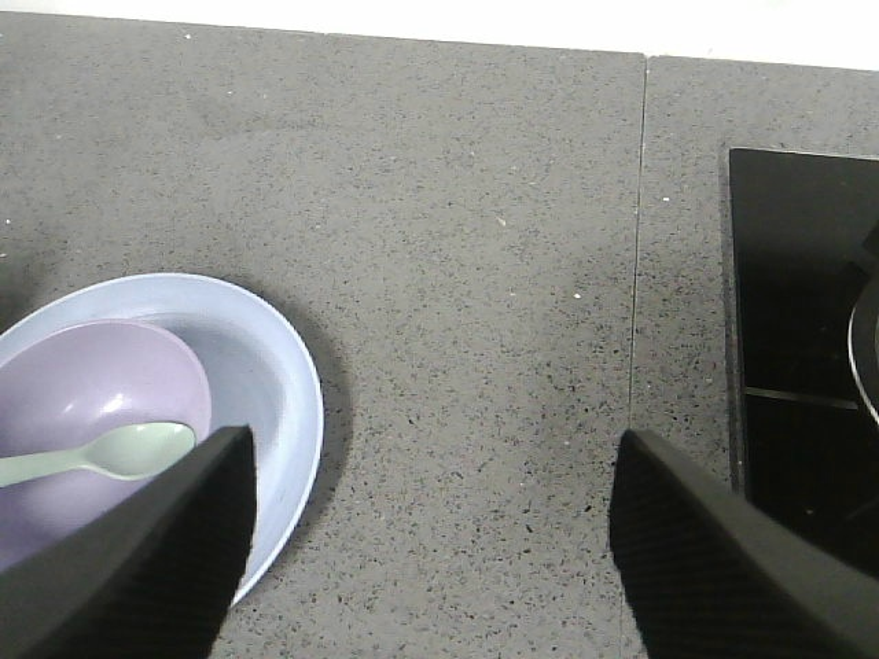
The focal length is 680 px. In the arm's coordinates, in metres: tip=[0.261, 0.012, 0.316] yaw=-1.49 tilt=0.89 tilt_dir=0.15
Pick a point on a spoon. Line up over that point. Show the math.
Spoon: at (135, 452)
Spot straight below the gripper: (469, 622)
Gap right in the picture ≈ -0.183 m
Gap up in the picture ≈ 0.085 m
Picture right, in the arm's axes = (cos(yaw), sin(yaw)) = (cos(-1.49), sin(-1.49)) = (0.081, -0.997)
Picture up, in the arm's axes = (-sin(yaw), cos(yaw)) = (0.997, 0.081)
Move = gap right * picture right + gap up * picture up = -0.183 * (0.081, -0.997) + 0.085 * (0.997, 0.081) = (0.070, 0.189) m
Target = tip + move = (0.261, 0.012) + (0.070, 0.189) = (0.331, 0.201) m
Length of the move = sqrt(0.070^2 + 0.189^2) = 0.202 m
Lined up to begin with (within 0.02 m)? 0.202 >= 0.02, so no
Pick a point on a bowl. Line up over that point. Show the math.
Bowl: at (89, 378)
Spot straight below the gripper: (469, 622)
Gap right in the picture ≈ -0.222 m
Gap up in the picture ≈ 0.131 m
Picture right, in the arm's axes = (cos(yaw), sin(yaw)) = (cos(-1.49), sin(-1.49)) = (0.081, -0.997)
Picture up, in the arm's axes = (-sin(yaw), cos(yaw)) = (0.997, 0.081)
Move = gap right * picture right + gap up * picture up = -0.222 * (0.081, -0.997) + 0.131 * (0.997, 0.081) = (0.113, 0.232) m
Target = tip + move = (0.261, 0.012) + (0.113, 0.232) = (0.374, 0.244) m
Length of the move = sqrt(0.113^2 + 0.232^2) = 0.258 m
Lined up to begin with (within 0.02 m)? 0.258 >= 0.02, so no
